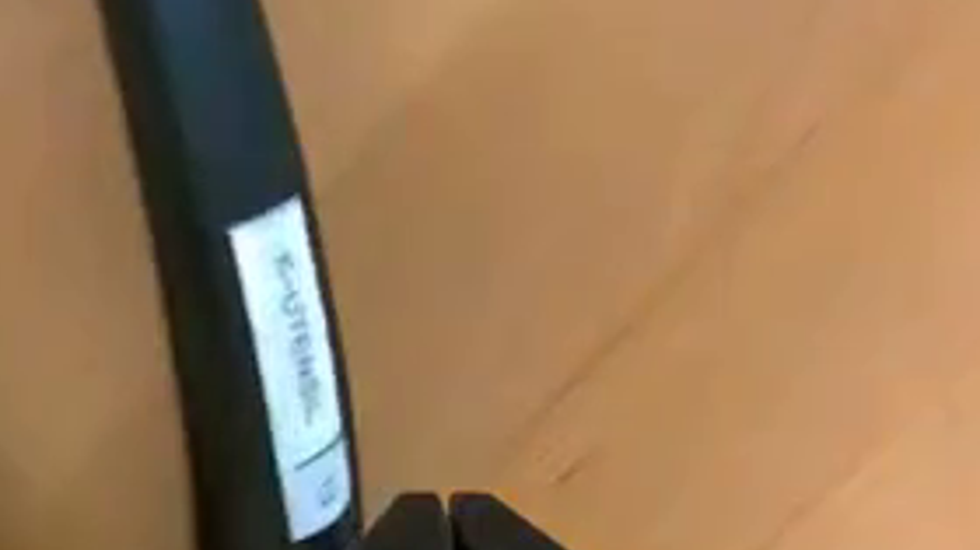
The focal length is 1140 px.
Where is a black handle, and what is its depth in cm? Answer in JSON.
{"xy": [222, 267], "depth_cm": 12.2}
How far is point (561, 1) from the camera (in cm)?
14.7
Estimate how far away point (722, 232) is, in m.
0.161
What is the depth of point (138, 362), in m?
0.156
